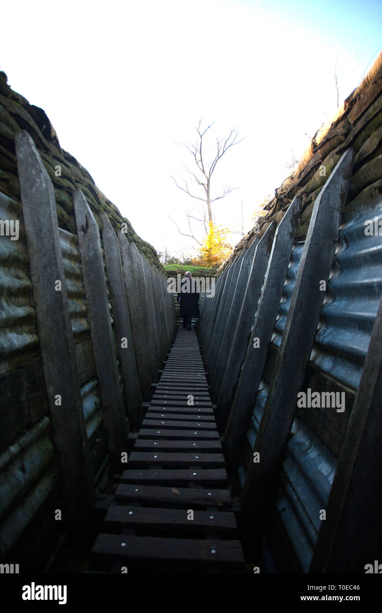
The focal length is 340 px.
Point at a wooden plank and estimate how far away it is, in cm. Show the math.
Position in the image: (54, 339)
Edges: (24, 130), (85, 541)
Apparent size = √((85 - 24)² + (541 - 130)²) = 416 px
Physical size ≈ 209.6 cm
Depth = focal length × physical size / apparent size = 340 × 209.6 / 416 = 171.3 cm
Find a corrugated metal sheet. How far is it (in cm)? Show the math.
Position in the image: (304, 489)
Edges: (303, 570), (308, 427)
Apparent size = √((308 - 303)² + (570 - 427)²) = 143 px
Physical size ≈ 63.9 cm
Depth = focal length × physical size / apparent size = 340 × 63.9 / 143 = 151.9 cm
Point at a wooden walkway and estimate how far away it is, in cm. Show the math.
Position in the image: (174, 483)
Edges: (163, 571), (192, 330)
Apparent size = √((192 - 163)² + (571 - 330)²) = 243 px
Physical size ≈ 149.1 cm
Depth = focal length × physical size / apparent size = 340 × 149.1 / 243 = 208.6 cm
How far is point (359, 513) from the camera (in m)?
1.137
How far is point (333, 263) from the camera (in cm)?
166.6
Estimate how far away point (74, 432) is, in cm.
178.6
